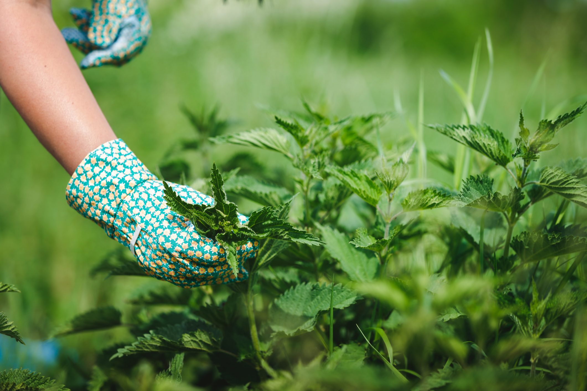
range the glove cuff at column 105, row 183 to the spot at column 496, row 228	16.0 inches.
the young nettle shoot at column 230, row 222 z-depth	18.4 inches.
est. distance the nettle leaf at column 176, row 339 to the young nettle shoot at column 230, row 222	6.2 inches.
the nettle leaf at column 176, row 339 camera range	21.5 inches.
